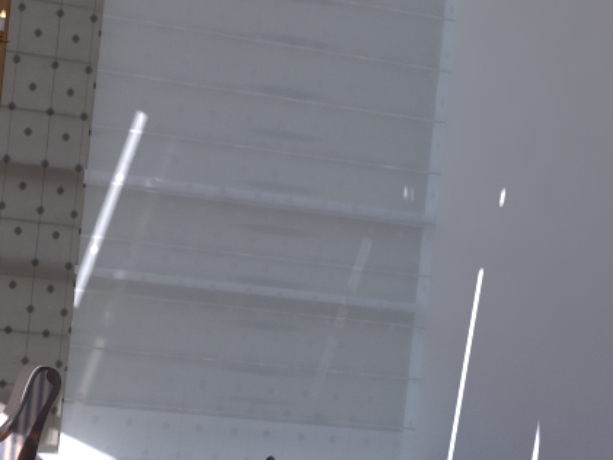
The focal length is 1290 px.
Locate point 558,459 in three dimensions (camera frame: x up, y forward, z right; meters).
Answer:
(-1.76, 9.99, 1.93)

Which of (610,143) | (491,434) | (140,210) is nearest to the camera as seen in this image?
(610,143)

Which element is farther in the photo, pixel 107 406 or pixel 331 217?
pixel 331 217

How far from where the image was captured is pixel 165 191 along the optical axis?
39.0ft

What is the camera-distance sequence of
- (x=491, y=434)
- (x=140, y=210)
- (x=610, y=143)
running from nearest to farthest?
(x=610, y=143)
(x=491, y=434)
(x=140, y=210)

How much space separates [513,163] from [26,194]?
14.2ft

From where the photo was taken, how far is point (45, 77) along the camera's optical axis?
1175 cm

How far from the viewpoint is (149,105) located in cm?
1188

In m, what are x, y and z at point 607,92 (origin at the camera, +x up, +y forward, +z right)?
(1.02, 10.08, 2.26)

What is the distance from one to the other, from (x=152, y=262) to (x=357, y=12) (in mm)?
3124

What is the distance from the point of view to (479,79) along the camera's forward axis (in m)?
12.2

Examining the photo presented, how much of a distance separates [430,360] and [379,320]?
613mm

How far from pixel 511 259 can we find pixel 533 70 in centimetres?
161

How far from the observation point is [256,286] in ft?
39.7

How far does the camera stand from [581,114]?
10.4 m

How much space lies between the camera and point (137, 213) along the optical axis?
1179cm

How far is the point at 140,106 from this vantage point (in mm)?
11858

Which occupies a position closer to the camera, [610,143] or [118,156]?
[610,143]

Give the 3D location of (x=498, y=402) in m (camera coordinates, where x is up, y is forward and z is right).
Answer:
(-1.47, 11.02, 1.62)

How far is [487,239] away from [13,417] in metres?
5.12

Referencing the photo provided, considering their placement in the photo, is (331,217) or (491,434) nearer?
(491,434)

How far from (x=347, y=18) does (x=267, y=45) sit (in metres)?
0.85

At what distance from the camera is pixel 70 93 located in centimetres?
1182
